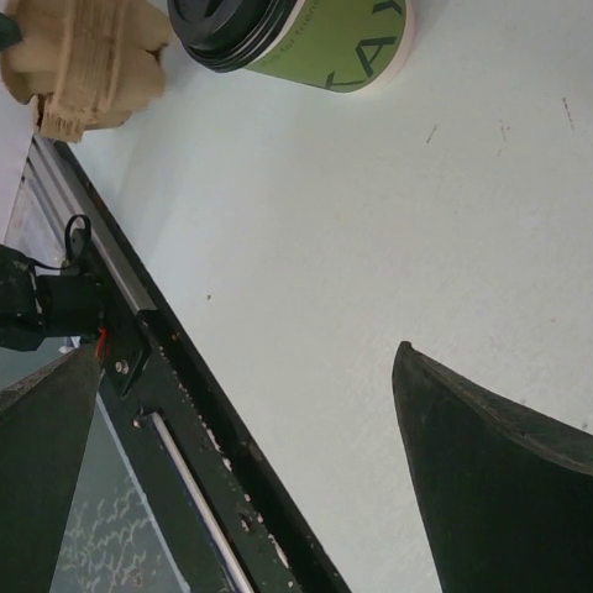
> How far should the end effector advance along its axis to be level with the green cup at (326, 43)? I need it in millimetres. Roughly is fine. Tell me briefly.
173 mm ahead.
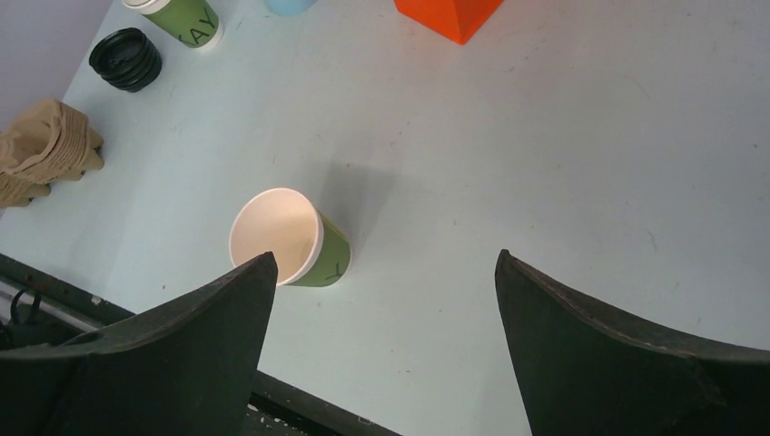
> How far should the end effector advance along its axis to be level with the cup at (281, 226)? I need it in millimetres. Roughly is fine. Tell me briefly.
160 mm ahead.
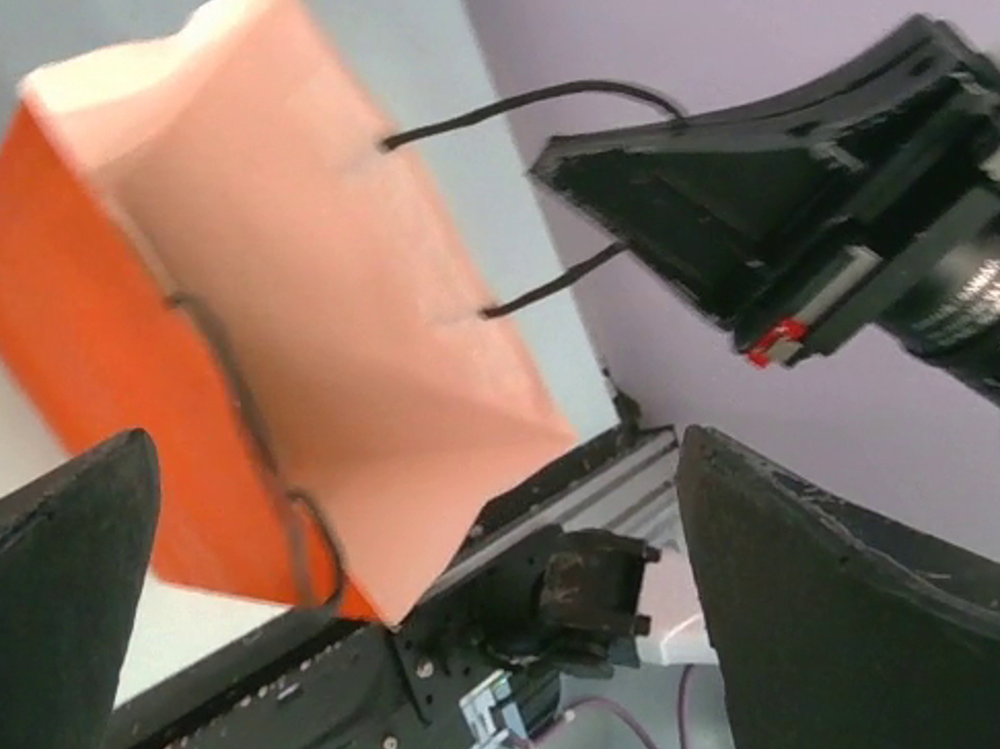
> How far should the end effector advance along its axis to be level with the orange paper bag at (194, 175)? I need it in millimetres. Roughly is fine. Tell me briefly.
167 mm ahead.
